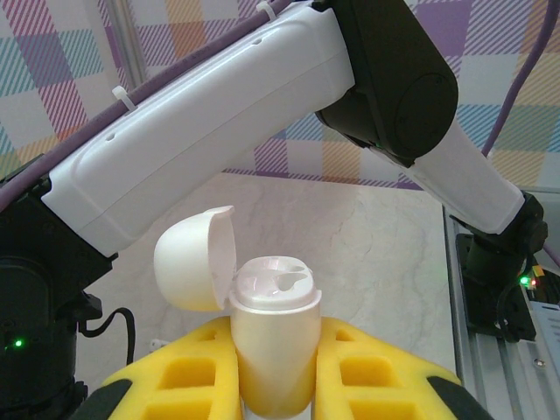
Input: Determine the additional camera distance of the surface at 507,171 over the white charging case at 273,336.
Output: 62.4 centimeters
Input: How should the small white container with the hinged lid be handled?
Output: Grip its body gently and avoid forcing the lid back against its hinge.
Input: distance the surface at 304,136 and the white charging case at 273,336
Output: 76.8 centimeters
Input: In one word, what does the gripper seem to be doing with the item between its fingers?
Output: Holding
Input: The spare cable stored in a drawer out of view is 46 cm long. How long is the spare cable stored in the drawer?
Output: The spare cable is 46 cm long.
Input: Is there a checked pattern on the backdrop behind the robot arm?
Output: Yes, the backdrop has a colourful checked pattern.
Input: I'm checking: the surface at 431,30 further than 50 centimeters from the camera? True or false?
Output: true
